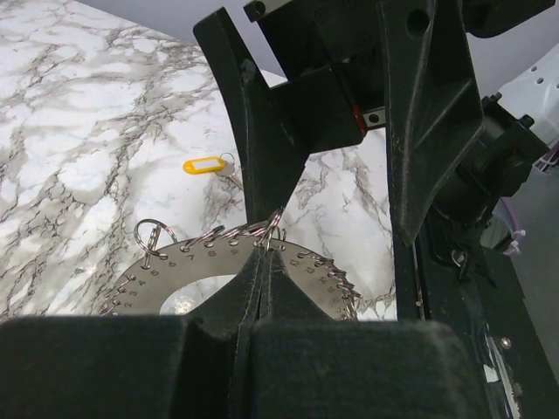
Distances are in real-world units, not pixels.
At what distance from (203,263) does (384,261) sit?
256 millimetres

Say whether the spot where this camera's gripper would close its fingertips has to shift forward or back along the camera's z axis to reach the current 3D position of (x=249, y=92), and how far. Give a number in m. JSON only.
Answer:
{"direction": "forward", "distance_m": 0.031}

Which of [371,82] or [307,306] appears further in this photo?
[371,82]

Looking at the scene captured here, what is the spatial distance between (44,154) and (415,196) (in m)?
0.362

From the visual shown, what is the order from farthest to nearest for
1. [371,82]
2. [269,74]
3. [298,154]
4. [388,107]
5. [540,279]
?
[269,74] → [540,279] → [298,154] → [371,82] → [388,107]

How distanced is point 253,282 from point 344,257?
26.7 centimetres

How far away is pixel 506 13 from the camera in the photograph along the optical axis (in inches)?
8.54

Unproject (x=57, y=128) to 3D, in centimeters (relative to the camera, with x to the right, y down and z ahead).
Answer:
(-24.6, -9.3, 37.1)

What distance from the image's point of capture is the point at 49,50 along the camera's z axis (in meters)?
0.475

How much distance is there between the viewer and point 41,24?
1.698 ft

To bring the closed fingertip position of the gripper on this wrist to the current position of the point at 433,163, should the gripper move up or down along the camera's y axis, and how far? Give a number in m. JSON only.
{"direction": "up", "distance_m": 0.040}

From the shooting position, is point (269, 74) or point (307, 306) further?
point (269, 74)

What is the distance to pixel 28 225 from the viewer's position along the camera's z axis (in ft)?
0.925

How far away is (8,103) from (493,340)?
57.1 centimetres

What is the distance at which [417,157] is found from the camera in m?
0.131

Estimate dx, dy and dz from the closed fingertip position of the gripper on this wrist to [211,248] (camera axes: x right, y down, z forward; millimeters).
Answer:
(-27, -2, 12)

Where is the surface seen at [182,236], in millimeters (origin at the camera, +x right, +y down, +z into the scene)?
(-92, 21, 319)

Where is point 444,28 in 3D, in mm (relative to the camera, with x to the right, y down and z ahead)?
(66, -76, 138)

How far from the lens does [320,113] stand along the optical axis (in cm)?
20.0

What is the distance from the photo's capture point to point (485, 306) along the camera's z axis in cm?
36.2

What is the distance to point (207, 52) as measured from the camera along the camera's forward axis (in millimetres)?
184

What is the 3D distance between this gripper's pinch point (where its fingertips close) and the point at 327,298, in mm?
48

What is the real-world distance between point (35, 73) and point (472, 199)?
0.566m

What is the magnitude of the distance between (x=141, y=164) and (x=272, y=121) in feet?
0.750

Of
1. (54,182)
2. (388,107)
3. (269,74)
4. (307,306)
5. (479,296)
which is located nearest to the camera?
(307,306)

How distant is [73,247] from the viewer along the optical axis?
0.918ft

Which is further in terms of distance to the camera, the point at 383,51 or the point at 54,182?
the point at 54,182
